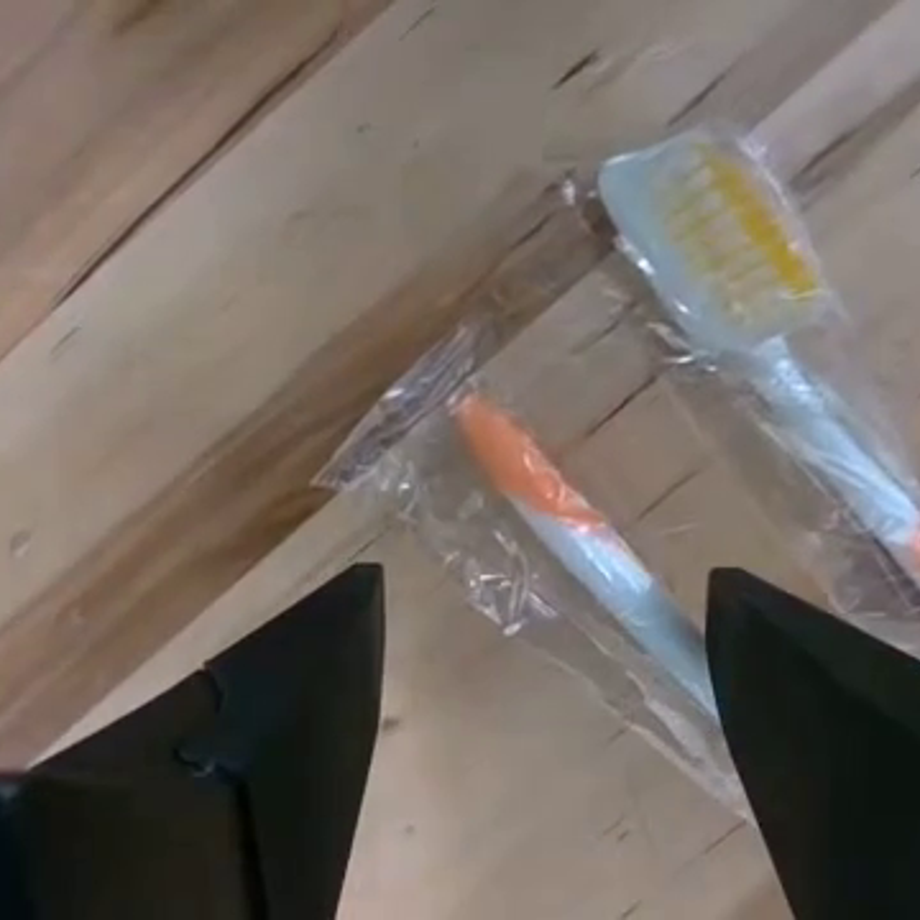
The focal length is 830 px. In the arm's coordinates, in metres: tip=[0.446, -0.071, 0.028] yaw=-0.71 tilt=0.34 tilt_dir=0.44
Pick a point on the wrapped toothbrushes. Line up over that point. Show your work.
Wrapped toothbrushes: pixel (576, 553)
Where the gripper would land: (515, 587)
Error right in the picture ≈ 0.008 m
Error up in the picture ≈ 0.006 m
Picture right, in the arm's axes = (cos(yaw), sin(yaw)) = (cos(-0.71), sin(-0.71)) = (0.758, -0.652)
Picture up, in the arm's axes = (-sin(yaw), cos(yaw)) = (0.652, 0.758)
Move = error right * picture right + error up * picture up = 0.008 * (0.758, -0.652) + 0.006 * (0.652, 0.758) = (0.010, -0.001) m
Goal = tip + move = (0.446, -0.071) + (0.010, -0.001) = (0.456, -0.072) m
Distance to move = sqrt(0.010^2 + (-0.001)^2) = 0.010 m
Lined up before moving (within 0.02 m)? 0.010 < 0.02, so yes
